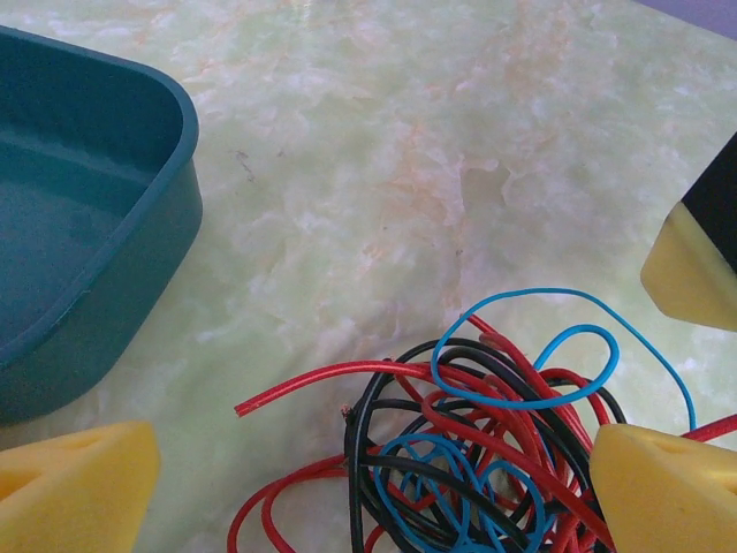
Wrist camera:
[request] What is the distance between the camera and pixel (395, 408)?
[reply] approx. 7.4 inches
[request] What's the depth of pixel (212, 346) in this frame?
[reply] approx. 8.2 inches
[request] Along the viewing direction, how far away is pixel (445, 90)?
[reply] approx. 12.4 inches
